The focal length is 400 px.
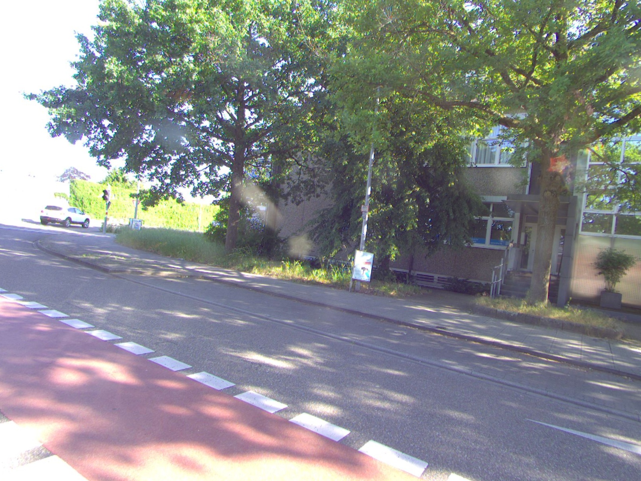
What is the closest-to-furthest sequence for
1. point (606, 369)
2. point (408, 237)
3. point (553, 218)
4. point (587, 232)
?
point (606, 369) < point (553, 218) < point (408, 237) < point (587, 232)

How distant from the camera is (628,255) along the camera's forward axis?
1340 cm

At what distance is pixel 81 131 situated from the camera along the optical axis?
13732 millimetres

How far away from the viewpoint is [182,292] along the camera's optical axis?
9.73 metres

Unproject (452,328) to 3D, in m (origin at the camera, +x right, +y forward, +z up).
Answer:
(2.80, 8.20, -1.80)

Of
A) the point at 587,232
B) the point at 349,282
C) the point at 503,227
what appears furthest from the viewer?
the point at 503,227

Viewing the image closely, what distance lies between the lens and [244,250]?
1795 cm

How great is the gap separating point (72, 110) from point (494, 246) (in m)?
17.3

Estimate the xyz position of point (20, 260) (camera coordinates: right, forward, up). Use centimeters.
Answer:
(-864, 1201, -57)

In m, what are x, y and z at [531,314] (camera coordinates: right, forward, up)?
(5.29, 9.52, -1.77)

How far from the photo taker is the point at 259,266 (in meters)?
14.5

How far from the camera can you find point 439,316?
30.5ft

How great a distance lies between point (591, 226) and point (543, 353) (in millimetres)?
13978

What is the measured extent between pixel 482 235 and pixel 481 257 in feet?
12.2

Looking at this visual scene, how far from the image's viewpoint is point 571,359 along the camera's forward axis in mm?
6595

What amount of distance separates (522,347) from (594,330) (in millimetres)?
2822

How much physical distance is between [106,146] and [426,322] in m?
14.3

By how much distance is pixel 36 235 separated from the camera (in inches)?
858

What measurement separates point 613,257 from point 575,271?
103 inches

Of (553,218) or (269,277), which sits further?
(269,277)

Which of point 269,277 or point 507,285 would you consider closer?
point 269,277

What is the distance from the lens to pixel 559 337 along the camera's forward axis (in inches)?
329

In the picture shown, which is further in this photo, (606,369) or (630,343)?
(630,343)
